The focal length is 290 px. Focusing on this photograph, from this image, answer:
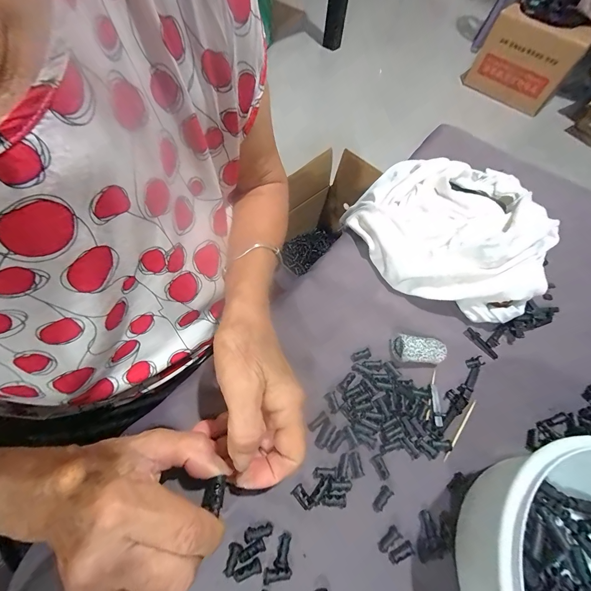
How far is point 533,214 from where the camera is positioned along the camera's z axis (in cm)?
30.4

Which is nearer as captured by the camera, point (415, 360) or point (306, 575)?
point (306, 575)

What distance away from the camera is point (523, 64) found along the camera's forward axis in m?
1.37

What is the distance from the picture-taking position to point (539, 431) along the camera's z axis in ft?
0.81

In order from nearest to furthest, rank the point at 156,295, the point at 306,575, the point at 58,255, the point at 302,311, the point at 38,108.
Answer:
1. the point at 38,108
2. the point at 58,255
3. the point at 306,575
4. the point at 156,295
5. the point at 302,311

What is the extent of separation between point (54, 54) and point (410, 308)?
0.31 meters

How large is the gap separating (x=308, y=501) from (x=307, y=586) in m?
0.05

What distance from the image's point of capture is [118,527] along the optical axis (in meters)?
0.14

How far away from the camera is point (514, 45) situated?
1.34m

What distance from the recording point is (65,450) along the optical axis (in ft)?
0.63

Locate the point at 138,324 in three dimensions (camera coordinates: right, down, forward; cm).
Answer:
(-13.4, 2.4, 25.2)

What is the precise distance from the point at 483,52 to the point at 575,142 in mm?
629

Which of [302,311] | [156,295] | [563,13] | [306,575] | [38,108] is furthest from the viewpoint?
[563,13]

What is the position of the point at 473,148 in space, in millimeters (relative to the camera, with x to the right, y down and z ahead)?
(278, -229, 458)

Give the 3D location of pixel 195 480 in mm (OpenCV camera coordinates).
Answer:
(-64, 119, 189)

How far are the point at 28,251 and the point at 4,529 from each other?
0.17 meters

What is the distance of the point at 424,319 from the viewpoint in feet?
0.96

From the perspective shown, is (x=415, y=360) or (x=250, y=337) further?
(x=415, y=360)

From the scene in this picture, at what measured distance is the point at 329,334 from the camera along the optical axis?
0.926 ft

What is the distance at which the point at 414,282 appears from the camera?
0.985 ft

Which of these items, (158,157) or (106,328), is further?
(106,328)

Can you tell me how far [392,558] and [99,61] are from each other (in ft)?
1.11

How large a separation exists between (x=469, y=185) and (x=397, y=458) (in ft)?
1.05
